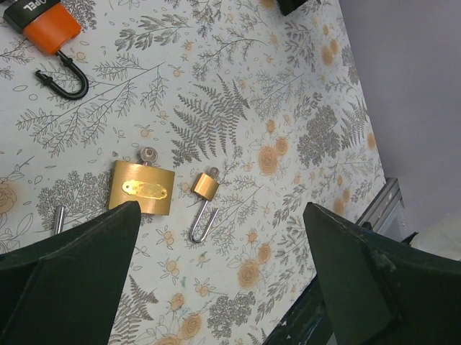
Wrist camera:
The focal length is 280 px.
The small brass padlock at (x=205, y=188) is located 7.9 in from the end effector's fingertips.
